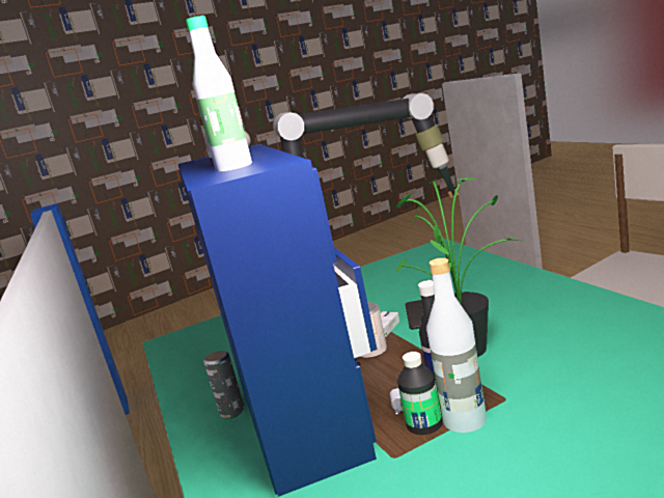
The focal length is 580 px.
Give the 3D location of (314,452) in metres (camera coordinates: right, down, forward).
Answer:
(-0.028, 0.330, 0.937)

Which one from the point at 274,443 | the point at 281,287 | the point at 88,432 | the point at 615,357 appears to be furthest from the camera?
the point at 615,357

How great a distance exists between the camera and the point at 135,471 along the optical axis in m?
1.494

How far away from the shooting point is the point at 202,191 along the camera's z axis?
79.3 cm

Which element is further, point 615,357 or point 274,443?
point 615,357

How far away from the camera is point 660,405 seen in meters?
0.955

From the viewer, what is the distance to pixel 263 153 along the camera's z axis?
1.051m

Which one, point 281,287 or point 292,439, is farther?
point 292,439

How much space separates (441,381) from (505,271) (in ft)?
2.410

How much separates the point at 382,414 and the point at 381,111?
0.855 meters

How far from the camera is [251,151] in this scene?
3.644 feet

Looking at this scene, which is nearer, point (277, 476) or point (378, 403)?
point (277, 476)

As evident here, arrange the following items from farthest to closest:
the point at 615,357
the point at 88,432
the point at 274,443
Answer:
the point at 615,357 → the point at 88,432 → the point at 274,443

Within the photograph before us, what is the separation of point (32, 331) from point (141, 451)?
5.782 ft

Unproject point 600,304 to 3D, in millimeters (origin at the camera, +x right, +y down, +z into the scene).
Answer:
(616, 127, 1327)

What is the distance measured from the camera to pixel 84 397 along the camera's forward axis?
3.451ft

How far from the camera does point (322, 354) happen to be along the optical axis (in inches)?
35.45

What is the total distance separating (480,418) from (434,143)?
2.891 ft

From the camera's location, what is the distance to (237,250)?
82.5 centimetres

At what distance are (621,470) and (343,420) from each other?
41.5 centimetres

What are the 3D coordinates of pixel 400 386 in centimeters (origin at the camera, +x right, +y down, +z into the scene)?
(11.9, 23.7, 99.9)

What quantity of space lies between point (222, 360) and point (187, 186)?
0.448 m

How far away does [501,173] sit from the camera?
280.1 cm
